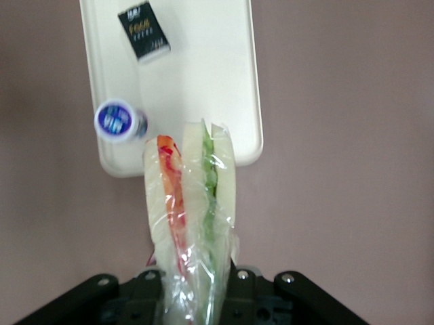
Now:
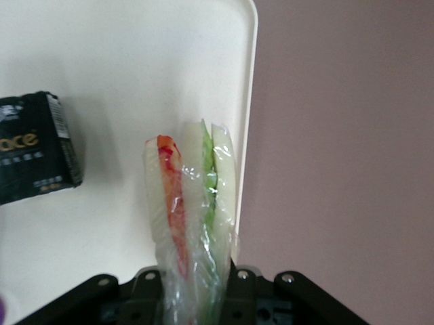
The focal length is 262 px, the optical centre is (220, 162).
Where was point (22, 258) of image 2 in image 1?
[149, 93]
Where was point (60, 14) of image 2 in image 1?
out of view
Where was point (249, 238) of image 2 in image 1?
[265, 70]
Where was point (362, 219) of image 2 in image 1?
[337, 50]
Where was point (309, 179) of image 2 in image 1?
[296, 30]
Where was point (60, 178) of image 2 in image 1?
[162, 40]
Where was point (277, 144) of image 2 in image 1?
[272, 12]
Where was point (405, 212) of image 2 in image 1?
[369, 42]
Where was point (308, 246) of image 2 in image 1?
[303, 72]
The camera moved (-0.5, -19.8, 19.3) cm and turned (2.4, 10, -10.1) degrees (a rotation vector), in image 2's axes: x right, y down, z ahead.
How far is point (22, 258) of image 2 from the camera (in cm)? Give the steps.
Same point in image 1: (149, 93)
Lens distortion: small
Corrected for the turn = (149, 93) rotated by (-2.4, -10, 10.1) degrees = (112, 85)
Shift in y = 85 - 258 = -173 px
Pixels from centre = 85 - 162 = -77 px
Depth = (focal length · move down - pixels from centre · move ahead) / shift = (262 · (-19.8) - (-77) · 19.3) / (-173) = (-5187.6 - (-1486.1)) / (-173) = -3701.5 / (-173) = 21.4 cm
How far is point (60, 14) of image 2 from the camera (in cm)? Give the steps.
Same point in image 1: out of view, so can't triangulate
Depth ≈ 20.7 cm
